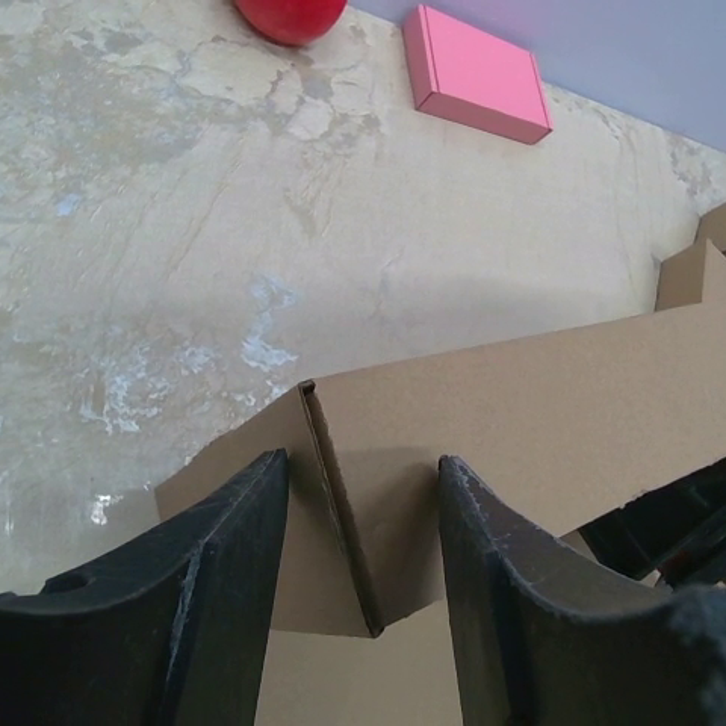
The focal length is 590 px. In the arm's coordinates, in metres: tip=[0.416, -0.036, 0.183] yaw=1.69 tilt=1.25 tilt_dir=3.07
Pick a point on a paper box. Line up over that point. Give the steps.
Paper box: at (472, 79)
Spot straight below the gripper: (361, 465)
Offset right in the image ≈ 0.168 m
Offset up in the image ≈ 0.349 m
Image right, in the arm's axes = (cos(yaw), sin(yaw)) = (cos(1.69), sin(1.69)) = (-0.119, 0.993)
Image up, in the arm's axes = (-sin(yaw), cos(yaw)) = (-0.993, -0.119)
Move = offset right · image right + offset up · image up = 0.168 · (-0.119, 0.993) + 0.349 · (-0.993, -0.119) = (-0.367, 0.125) m
Target = tip + move = (0.416, -0.036) + (-0.367, 0.125) = (0.049, 0.089) m
Length of the move = √((-0.367)² + 0.125²) = 0.388 m
Lined up to begin with (within 0.02 m)? 0.388 ≥ 0.02, so no
